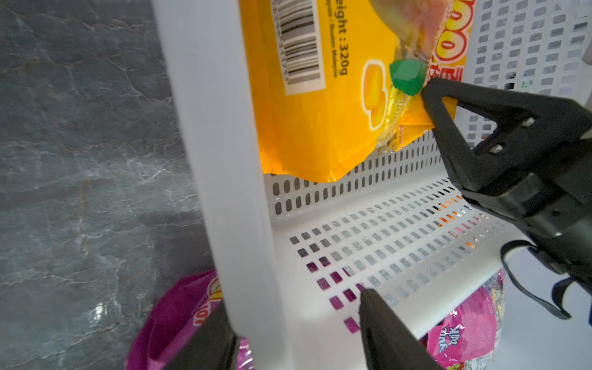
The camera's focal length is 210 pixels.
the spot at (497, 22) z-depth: 23.3 cm.
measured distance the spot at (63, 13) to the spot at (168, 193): 9.7 cm.
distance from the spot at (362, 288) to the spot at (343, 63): 11.8 cm.
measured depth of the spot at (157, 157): 13.3 cm.
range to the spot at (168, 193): 14.0 cm.
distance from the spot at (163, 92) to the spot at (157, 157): 3.8 cm.
